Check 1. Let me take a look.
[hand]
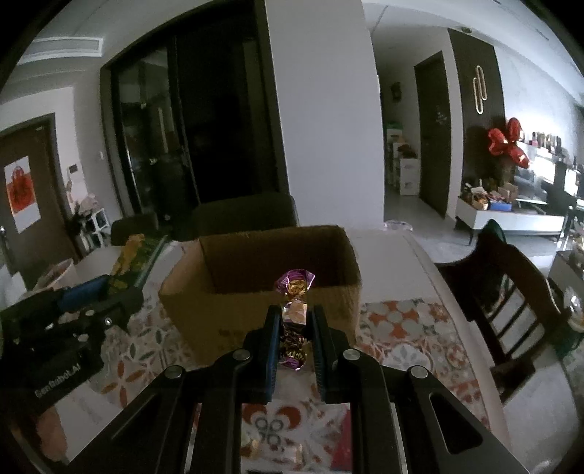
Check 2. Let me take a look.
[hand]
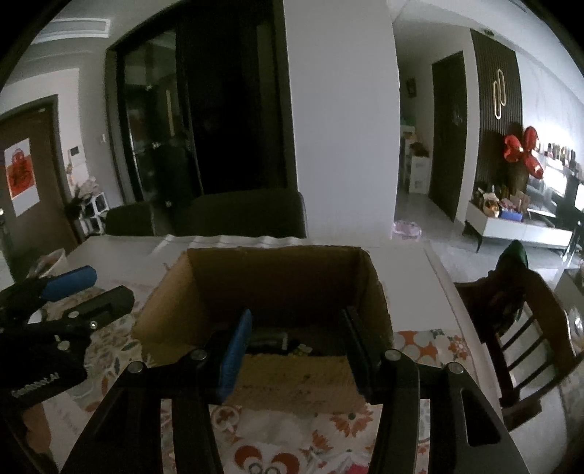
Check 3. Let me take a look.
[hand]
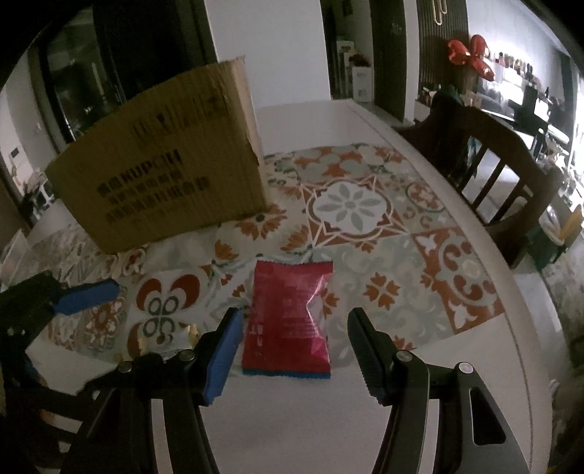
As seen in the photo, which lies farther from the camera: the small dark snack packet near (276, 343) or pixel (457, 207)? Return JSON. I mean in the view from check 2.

{"answer": "pixel (457, 207)"}

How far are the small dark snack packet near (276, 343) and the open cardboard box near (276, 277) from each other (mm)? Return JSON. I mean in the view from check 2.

{"answer_mm": 91}

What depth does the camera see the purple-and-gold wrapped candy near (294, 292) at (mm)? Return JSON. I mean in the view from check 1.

{"answer_mm": 123}

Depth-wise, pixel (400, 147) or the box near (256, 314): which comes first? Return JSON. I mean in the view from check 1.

{"answer": "box near (256, 314)"}

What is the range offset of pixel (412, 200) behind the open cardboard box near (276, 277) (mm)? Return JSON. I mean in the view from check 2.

{"answer_mm": 2485}

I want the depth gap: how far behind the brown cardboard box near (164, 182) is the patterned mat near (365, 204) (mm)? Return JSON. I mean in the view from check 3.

{"answer_mm": 45}

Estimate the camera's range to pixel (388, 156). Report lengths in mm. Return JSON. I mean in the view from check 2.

{"answer_mm": 1099}

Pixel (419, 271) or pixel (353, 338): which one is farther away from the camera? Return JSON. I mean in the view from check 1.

{"answer": "pixel (419, 271)"}

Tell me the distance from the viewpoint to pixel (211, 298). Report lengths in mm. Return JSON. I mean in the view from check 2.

{"answer_mm": 312}

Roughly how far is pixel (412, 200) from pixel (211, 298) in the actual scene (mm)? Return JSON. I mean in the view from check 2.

{"answer_mm": 3109}

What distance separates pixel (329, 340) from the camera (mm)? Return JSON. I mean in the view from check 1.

{"answer_mm": 88}

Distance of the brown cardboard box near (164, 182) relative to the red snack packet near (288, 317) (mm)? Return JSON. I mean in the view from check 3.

{"answer_mm": 154}

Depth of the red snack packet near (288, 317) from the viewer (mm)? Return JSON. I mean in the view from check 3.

{"answer_mm": 129}

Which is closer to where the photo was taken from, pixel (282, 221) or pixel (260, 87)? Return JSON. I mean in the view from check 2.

{"answer": "pixel (282, 221)"}

